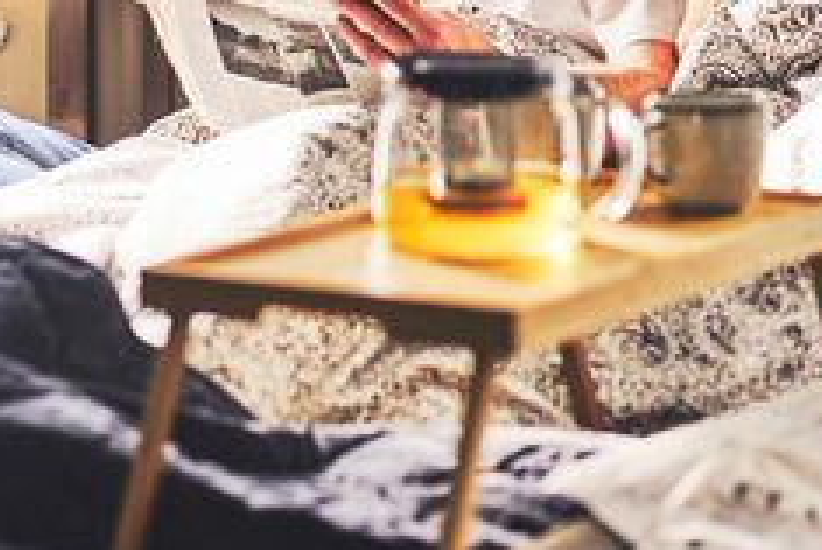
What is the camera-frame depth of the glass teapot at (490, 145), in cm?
118.8
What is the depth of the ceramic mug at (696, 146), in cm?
133.4
